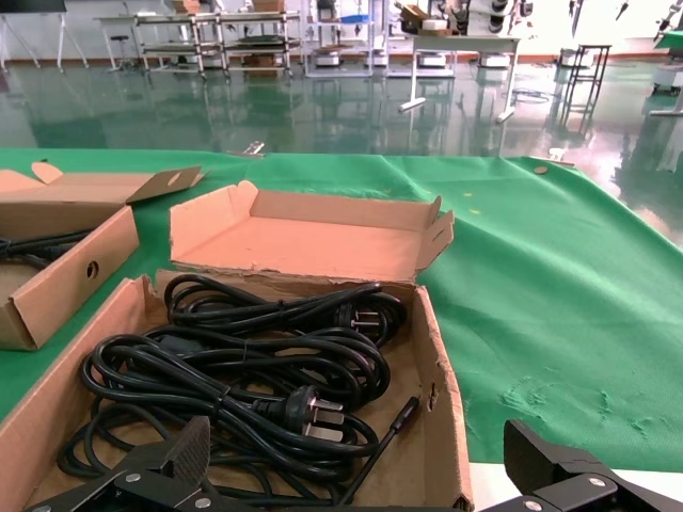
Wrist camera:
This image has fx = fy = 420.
further back: the spot at pixel 372,53 or the spot at pixel 259,121: the spot at pixel 372,53
camera-to-spot at pixel 632,124 distance: 3.05 meters
the spot at pixel 318,84 depth from viewpoint: 4.12 meters
